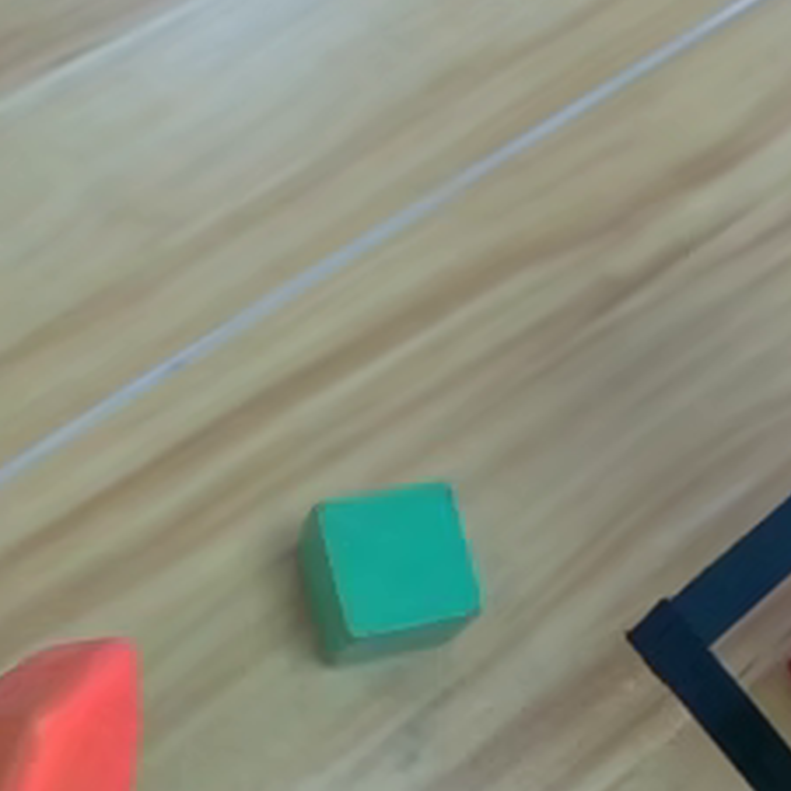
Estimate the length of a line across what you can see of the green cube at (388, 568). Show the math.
Real size ≈ 4.4 cm
Endpoints: (376, 495), (403, 650)
Apparent size = √((403 − 376)² + (650 − 495)²) = 157 px
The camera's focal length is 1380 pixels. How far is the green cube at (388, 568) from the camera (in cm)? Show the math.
Distance from the camera = focal length × real size / apparent size = 1380 × 4.4 / 157 = 38.7 cm
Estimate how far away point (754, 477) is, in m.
0.47
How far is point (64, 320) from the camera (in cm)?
42.1
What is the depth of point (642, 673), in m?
0.44
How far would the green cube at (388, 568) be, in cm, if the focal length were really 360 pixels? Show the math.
Distance from the camera = focal length × real size / apparent size = 360 × 4.4 / 157 = 10.1 cm
